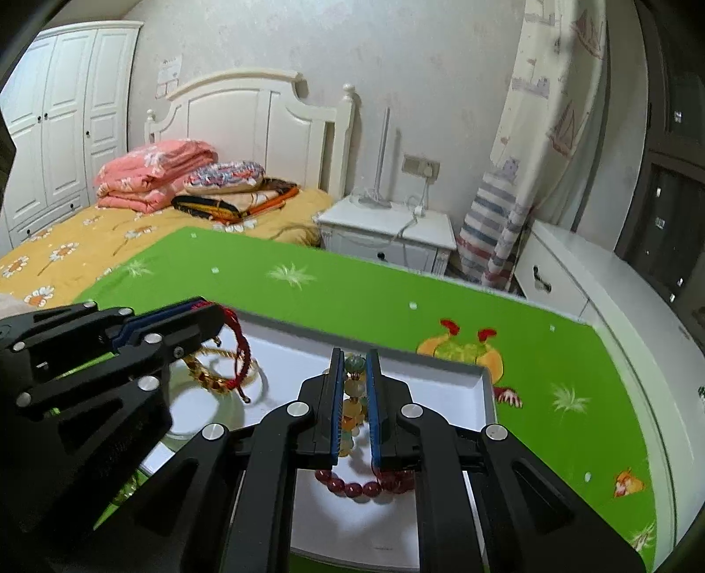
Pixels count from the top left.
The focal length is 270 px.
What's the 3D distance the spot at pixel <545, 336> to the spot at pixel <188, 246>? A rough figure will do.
58 centimetres
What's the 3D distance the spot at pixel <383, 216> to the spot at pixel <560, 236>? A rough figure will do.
70 centimetres
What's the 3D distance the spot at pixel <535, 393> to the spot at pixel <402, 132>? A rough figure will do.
122 centimetres
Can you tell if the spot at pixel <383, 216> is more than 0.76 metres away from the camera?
yes
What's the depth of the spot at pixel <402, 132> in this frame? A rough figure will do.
110 centimetres
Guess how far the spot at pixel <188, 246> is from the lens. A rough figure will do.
40 centimetres
